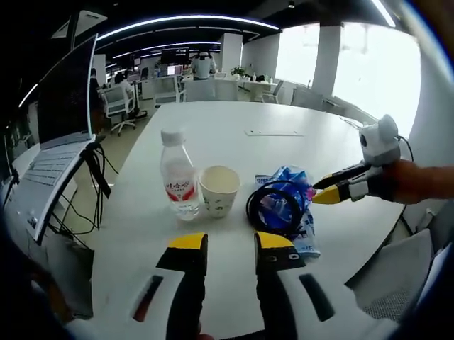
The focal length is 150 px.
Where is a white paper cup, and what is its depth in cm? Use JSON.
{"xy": [220, 182], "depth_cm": 27.8}
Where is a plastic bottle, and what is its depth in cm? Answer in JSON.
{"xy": [177, 169], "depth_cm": 19.4}
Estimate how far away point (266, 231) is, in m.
0.246
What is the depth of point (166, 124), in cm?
63.6
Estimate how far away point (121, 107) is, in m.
1.967
